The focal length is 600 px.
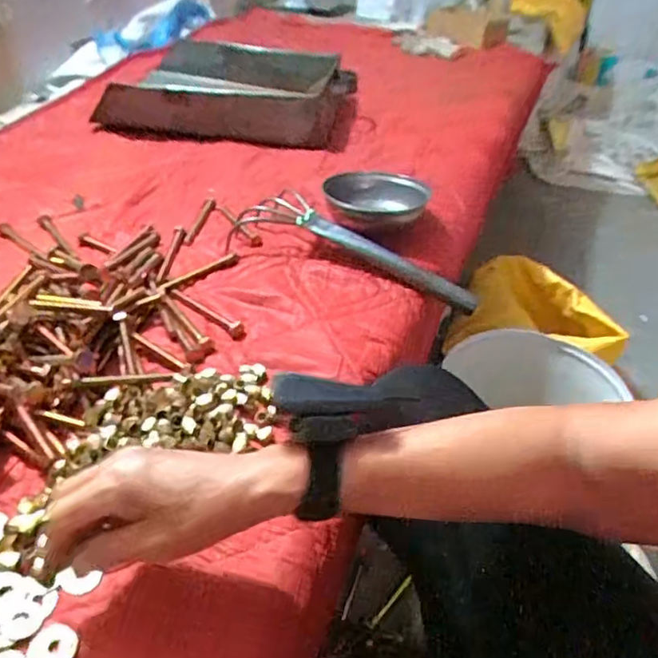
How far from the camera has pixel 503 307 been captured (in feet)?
3.875

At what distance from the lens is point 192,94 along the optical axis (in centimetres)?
100.8

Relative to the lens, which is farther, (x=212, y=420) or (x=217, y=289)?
(x=217, y=289)

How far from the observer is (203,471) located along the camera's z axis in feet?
1.169

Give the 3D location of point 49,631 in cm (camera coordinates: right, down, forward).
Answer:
(-17.5, 18.9, 37.8)

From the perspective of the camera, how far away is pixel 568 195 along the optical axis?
205.9cm

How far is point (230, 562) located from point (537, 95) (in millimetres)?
2720

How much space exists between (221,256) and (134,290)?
14.3 cm

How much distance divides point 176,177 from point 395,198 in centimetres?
32.7

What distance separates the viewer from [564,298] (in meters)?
1.259

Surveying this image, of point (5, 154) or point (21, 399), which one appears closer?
point (21, 399)

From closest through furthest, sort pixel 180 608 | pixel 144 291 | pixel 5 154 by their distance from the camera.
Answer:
pixel 180 608, pixel 144 291, pixel 5 154

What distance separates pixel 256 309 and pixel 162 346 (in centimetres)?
10.7

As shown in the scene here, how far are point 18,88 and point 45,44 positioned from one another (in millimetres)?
95

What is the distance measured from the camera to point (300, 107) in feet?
3.387

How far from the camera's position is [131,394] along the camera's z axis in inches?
20.12

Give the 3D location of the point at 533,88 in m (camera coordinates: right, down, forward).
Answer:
(0.867, -1.020, 2.544)

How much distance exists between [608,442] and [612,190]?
2251 mm

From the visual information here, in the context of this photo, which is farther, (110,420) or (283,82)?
(283,82)

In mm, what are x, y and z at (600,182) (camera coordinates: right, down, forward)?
(1068, -576, 2360)

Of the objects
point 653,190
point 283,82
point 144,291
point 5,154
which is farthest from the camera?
point 653,190

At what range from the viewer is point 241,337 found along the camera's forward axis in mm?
613

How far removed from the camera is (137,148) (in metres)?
0.927
